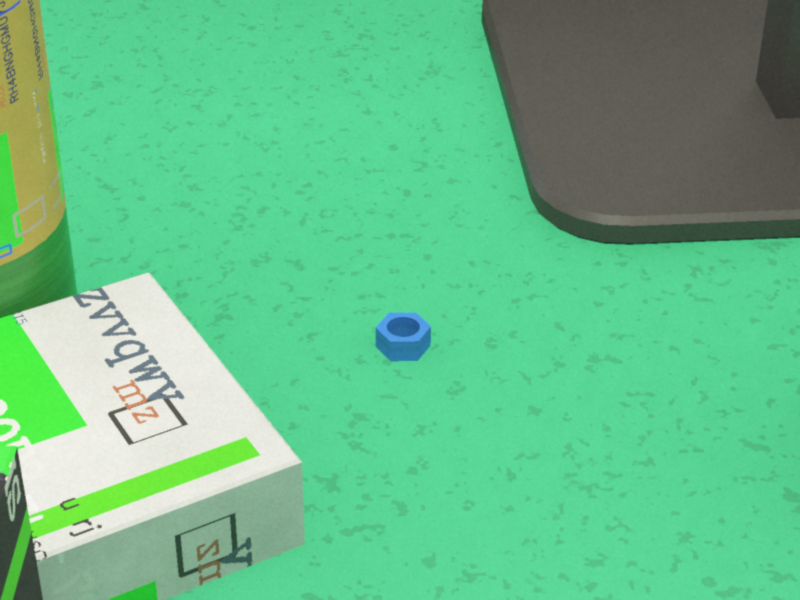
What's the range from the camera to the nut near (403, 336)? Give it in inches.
about 17.6 inches
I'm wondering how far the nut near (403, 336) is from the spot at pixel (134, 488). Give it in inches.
about 4.4 inches
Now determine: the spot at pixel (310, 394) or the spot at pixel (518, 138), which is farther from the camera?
the spot at pixel (518, 138)
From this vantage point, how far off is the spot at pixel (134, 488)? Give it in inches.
about 14.1 inches
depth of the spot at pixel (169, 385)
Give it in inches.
about 15.3 inches
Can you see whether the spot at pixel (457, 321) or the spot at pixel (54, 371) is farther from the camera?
the spot at pixel (457, 321)
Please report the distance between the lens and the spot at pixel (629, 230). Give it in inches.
about 18.9 inches
